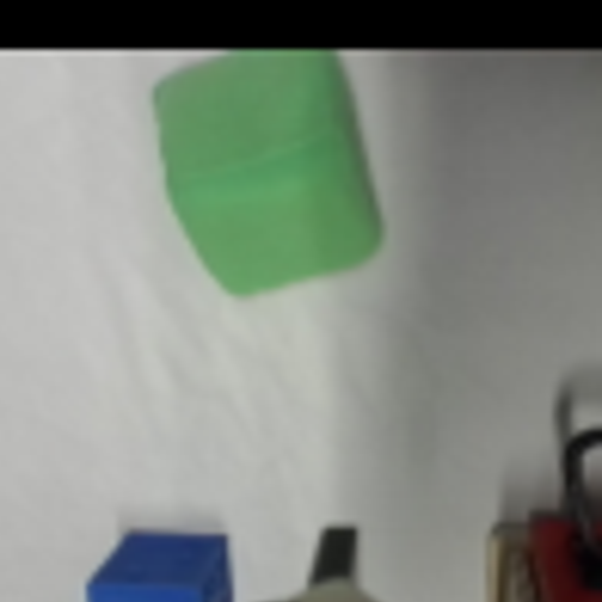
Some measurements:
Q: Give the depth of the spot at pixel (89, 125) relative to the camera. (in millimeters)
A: 376 millimeters.
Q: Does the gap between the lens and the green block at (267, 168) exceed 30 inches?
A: No.
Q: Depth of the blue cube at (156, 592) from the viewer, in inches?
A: 14.2 inches.
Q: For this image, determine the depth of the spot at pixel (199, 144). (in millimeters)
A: 329 millimeters.
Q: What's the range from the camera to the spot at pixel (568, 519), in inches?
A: 14.4 inches.
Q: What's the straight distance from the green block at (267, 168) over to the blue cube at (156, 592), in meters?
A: 0.209 meters.
